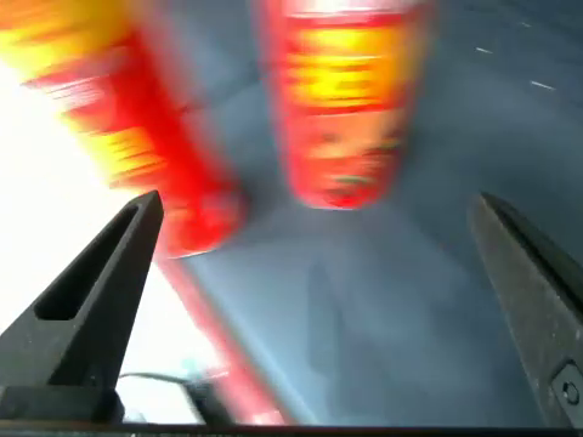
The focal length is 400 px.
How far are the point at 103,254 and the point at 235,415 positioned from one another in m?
0.187

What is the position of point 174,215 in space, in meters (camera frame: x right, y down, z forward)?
(-0.065, -0.002, 0.221)

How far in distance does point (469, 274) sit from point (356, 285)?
72 mm

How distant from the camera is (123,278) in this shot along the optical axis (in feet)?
0.304

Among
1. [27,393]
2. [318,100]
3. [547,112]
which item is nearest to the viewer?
[27,393]

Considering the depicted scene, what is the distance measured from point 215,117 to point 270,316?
6.97 inches

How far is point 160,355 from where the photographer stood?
10.63 inches

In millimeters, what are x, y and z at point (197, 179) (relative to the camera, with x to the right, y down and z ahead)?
(-49, -21, 208)

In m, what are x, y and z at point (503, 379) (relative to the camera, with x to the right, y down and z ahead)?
(0.121, 0.092, 0.229)

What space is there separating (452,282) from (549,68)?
0.185m

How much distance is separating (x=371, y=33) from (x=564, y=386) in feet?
0.406

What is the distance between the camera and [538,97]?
31.0 centimetres

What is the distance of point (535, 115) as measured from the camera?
1.005 feet

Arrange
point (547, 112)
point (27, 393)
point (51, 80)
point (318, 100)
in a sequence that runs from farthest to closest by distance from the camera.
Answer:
point (547, 112) > point (318, 100) > point (51, 80) > point (27, 393)

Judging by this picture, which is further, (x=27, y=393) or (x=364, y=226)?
(x=364, y=226)

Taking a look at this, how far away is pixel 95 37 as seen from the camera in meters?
0.123

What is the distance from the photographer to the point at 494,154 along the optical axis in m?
0.295

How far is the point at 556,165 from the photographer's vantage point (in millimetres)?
287

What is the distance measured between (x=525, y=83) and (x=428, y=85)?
0.236ft

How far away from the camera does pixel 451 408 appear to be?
0.225 metres

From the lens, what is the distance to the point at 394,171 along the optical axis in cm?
29.4

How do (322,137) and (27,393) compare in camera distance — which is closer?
(27,393)

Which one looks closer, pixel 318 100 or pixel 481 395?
pixel 318 100
